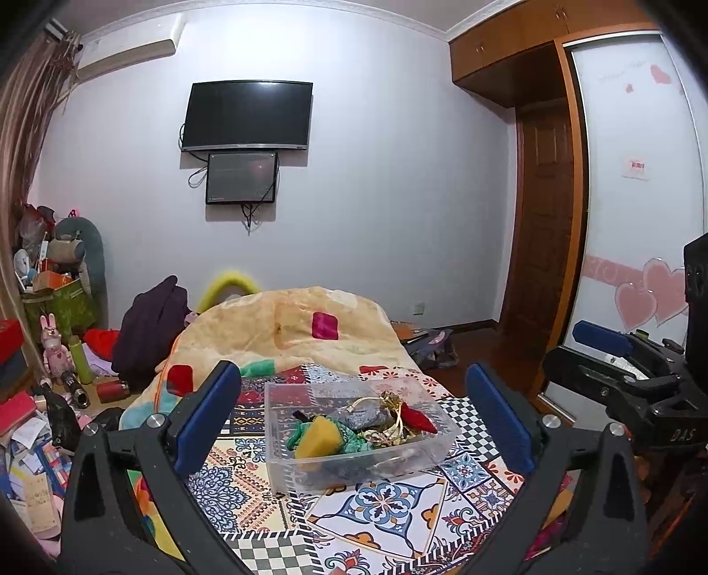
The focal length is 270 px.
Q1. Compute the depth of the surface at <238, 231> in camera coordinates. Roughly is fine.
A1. It's 143 centimetres away.

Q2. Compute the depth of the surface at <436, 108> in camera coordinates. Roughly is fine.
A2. It's 159 centimetres away.

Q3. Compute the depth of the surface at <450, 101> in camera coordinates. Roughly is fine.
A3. It's 160 centimetres away.

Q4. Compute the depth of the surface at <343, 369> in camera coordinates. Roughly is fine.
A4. It's 68 centimetres away.

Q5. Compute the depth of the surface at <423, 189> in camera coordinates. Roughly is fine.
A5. It's 172 centimetres away.

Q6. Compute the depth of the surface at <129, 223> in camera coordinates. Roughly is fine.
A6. It's 117 centimetres away.

